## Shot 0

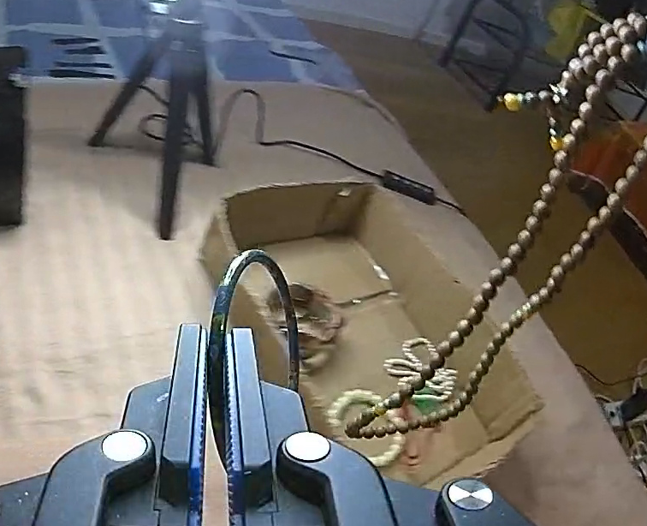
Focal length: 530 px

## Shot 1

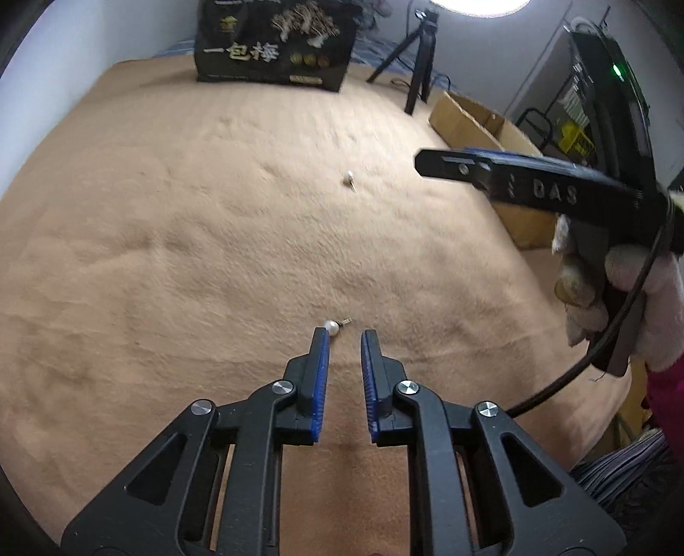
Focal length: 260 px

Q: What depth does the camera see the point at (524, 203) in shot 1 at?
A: ~3.8 in
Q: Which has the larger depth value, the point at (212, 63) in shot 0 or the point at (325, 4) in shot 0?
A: The point at (325, 4) in shot 0
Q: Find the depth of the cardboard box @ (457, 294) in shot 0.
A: ~17.0 in
